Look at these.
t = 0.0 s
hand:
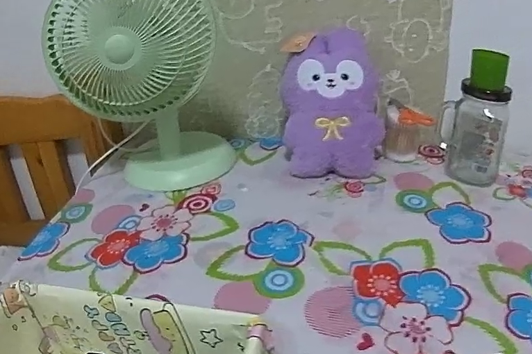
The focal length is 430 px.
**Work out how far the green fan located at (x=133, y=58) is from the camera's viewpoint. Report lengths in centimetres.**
About 43.2 centimeters.

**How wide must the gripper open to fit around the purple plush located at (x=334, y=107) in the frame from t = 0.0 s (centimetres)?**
About 13.4 centimeters.

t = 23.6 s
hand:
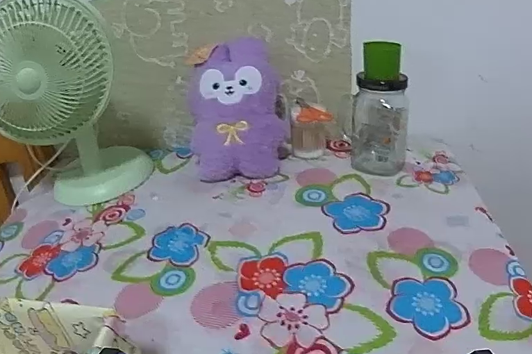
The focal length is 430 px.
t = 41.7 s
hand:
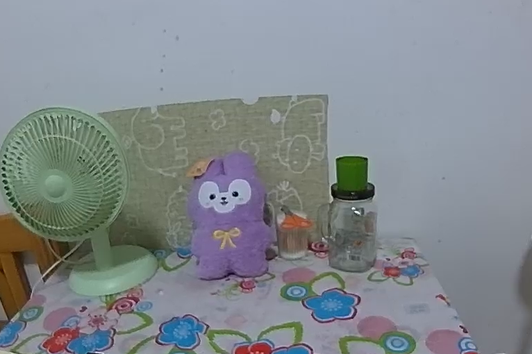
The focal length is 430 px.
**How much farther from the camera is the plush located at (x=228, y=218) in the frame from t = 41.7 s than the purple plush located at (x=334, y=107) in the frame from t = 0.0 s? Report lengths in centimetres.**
15.4 centimeters.

